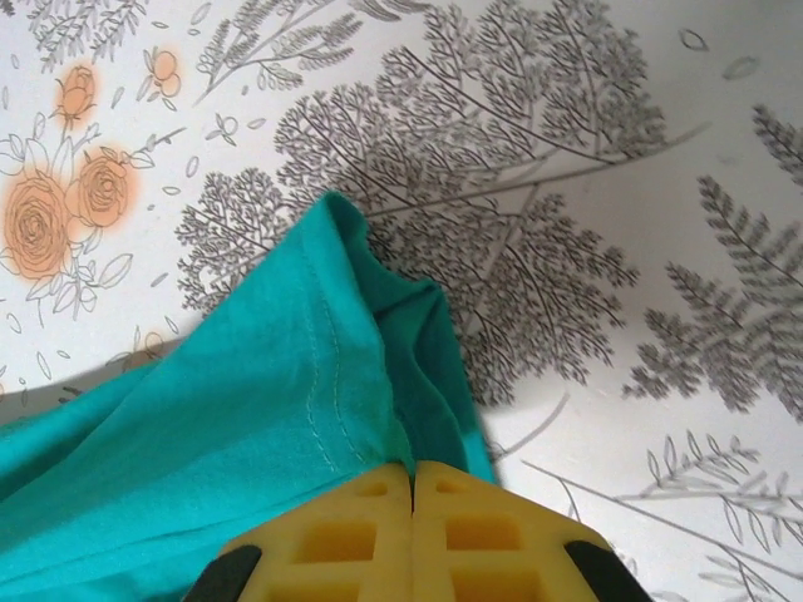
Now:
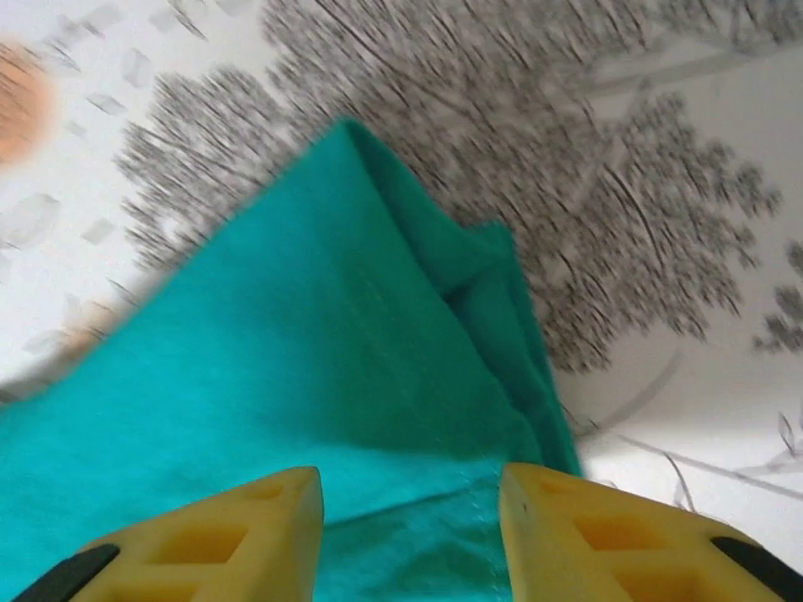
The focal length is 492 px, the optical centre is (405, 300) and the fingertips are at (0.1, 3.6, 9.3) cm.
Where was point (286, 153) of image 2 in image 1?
[285, 228]
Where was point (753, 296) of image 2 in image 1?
[621, 350]
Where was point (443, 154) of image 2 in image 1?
[392, 233]
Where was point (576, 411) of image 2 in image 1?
[490, 438]
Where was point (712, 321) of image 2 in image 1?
[590, 369]
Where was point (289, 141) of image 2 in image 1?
[288, 220]
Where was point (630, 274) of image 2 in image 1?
[527, 328]
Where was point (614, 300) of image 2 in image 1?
[515, 348]
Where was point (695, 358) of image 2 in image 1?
[579, 398]
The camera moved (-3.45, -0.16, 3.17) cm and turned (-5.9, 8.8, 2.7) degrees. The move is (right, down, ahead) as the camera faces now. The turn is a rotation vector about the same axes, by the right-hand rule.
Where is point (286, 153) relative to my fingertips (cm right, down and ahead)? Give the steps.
Match in image 1: (285, 228)
Lens distortion: small
Without the rotation = (285, 228) rotated by (5.9, -8.8, -2.7) degrees = (193, 178)
Disparity in x = 193 - 286 = -93 px
Pixels from centre = 193 - 405 = -212 px
Depth = (focal length * move right - pixels from centre * move ahead) / disparity = (492 * (-3.45) - (-212) * 3.17) / (-93) = (-1697.4 - (-672.04)) / (-93) = -1025.36 / (-93) = 11.0 cm
Right of the camera = (x - centre x) * depth / focal length = (286 - 405) * 11.0 / 492 = -2.7 cm
Down from the camera = (y - centre y) * depth / focal length = (153 - 300) * 11.0 / 492 = -3.3 cm
From the fingertips = (right, down, depth) - fingertips = (-2.7, -3.3, 11.0) - (0.1, 3.6, 9.3) = (-2.8, -6.9, 1.7) cm
Would closing now pinch that exact spot? no
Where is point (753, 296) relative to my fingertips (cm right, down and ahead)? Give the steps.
Match in image 1: (621, 350)
Lens distortion: small
Without the rotation = (621, 350) rotated by (5.9, -8.8, -2.7) degrees = (536, 290)
Disparity in x = 536 - 753 = -217 px
Pixels from centre = 536 - 405 = 131 px
Depth = (focal length * move right - pixels from centre * move ahead) / disparity = (492 * (-3.45) - 131 * 3.17) / (-217) = (-1697.4 - 415.27) / (-217) = -2112.67 / (-217) = 9.7 cm
Right of the camera = (x - centre x) * depth / focal length = (753 - 405) * 9.7 / 492 = 6.9 cm
Down from the camera = (y - centre y) * depth / focal length = (296 - 300) * 9.7 / 492 = -0.1 cm
From the fingertips = (right, down, depth) - fingertips = (6.9, -0.1, 9.7) - (0.1, 3.6, 9.3) = (6.8, -3.7, 0.4) cm
Would closing now pinch that exact spot? no
